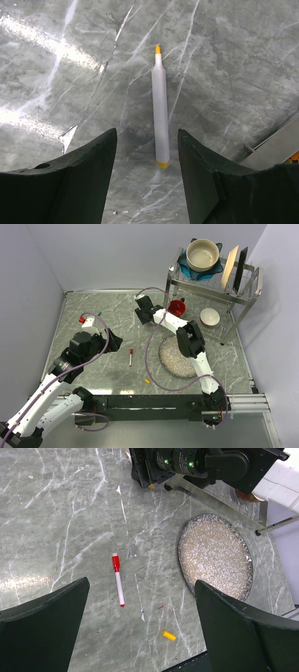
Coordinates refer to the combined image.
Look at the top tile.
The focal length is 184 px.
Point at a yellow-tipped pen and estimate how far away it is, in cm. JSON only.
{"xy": [160, 107], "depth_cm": 17.2}
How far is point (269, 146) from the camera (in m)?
0.176
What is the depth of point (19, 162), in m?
0.157
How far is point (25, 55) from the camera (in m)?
0.143
